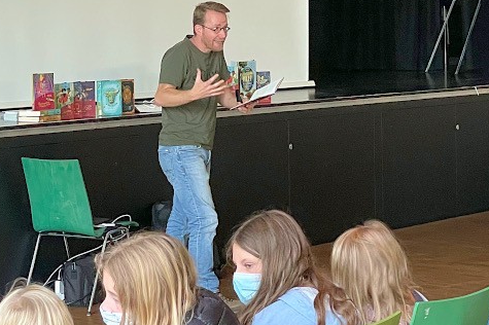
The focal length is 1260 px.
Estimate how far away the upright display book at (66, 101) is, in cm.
718.0
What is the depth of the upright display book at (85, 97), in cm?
730.5
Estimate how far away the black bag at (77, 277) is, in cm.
681.6
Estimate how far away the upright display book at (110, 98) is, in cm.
736.7
